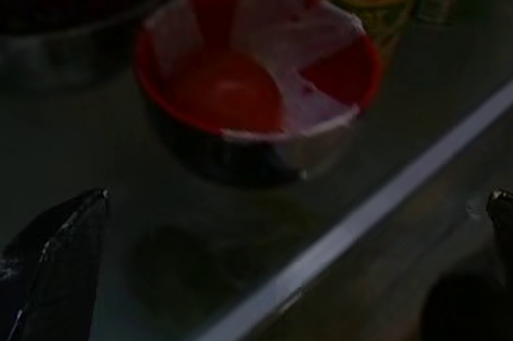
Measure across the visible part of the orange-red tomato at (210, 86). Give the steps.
True span ≈ 6.4 cm
Opposite edges: (171, 81), (279, 96)
Span in pixels = √((279 − 171)² + (96 − 81)²) = 109 px
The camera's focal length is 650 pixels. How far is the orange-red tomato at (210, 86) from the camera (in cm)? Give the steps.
Distance = focal length × true span ÷ span in pixels = 650 × 6.4 ÷ 109 = 38.2 cm
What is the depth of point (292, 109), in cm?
38.1
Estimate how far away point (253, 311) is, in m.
0.35
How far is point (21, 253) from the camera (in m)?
0.08
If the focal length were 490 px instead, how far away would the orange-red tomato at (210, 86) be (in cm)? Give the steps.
Distance = focal length × true span ÷ span in pixels = 490 × 6.4 ÷ 109 = 28.8 cm
